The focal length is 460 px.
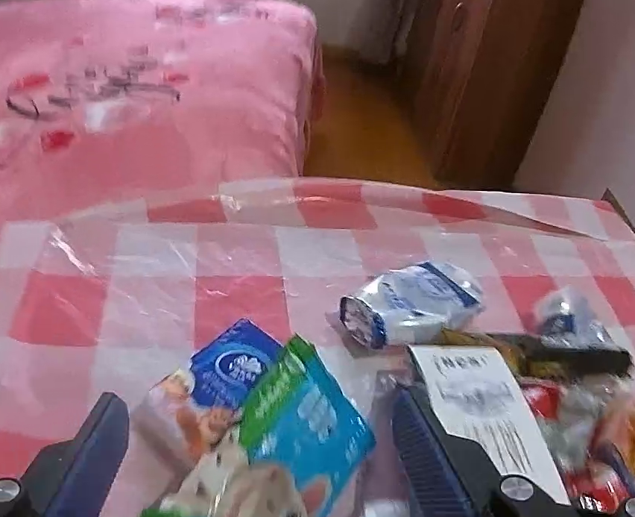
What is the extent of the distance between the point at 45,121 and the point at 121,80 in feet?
0.57

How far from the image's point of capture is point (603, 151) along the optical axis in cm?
105.9

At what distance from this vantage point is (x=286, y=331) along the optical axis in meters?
0.26

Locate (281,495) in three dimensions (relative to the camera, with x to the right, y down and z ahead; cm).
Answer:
(-1.2, 9.1, 15.9)

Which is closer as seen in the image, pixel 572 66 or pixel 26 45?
pixel 26 45

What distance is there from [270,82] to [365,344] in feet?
2.10

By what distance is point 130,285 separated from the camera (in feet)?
0.87

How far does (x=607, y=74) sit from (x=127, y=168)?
1251 mm

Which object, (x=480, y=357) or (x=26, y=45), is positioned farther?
(x=26, y=45)

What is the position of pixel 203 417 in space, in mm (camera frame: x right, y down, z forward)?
(-49, 70, 189)

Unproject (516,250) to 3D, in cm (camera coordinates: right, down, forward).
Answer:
(16.9, -0.8, 36.2)

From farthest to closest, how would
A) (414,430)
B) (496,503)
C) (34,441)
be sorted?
1. (34,441)
2. (414,430)
3. (496,503)

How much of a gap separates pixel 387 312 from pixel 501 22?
1318 millimetres

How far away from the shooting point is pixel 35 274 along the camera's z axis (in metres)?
0.25

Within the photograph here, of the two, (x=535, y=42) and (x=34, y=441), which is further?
(x=535, y=42)

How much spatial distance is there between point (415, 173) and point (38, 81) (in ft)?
4.06

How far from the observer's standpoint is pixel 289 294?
0.936ft

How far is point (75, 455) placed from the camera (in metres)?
0.08

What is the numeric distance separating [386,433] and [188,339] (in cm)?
12.1

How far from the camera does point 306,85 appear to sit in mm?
942

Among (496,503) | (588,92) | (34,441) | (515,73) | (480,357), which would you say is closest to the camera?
(496,503)

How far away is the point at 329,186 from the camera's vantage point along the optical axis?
1.185ft

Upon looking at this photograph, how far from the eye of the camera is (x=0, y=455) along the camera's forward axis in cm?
16.6
